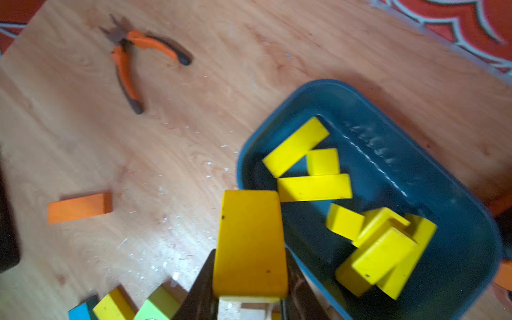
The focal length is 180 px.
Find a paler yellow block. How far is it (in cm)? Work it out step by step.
Location: (308, 136)
Edges: (268, 170), (322, 124)
Size in pixels = √((322 - 268)² + (170 - 124)²) = 71 px
Physical size ≈ 9.1 cm
Distance = focal length × physical size / size in pixels = 180 × 9.1 / 71 = 23.1 cm
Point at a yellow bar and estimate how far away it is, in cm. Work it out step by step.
Location: (329, 187)
Edges: (278, 190), (350, 185)
Size in pixels = √((350 - 278)² + (190 - 185)²) = 72 px
Physical size ≈ 8.9 cm
Distance = focal length × physical size / size in pixels = 180 × 8.9 / 72 = 22.2 cm
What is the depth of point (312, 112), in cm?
25.8
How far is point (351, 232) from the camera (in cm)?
20.7
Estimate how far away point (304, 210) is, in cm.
24.4
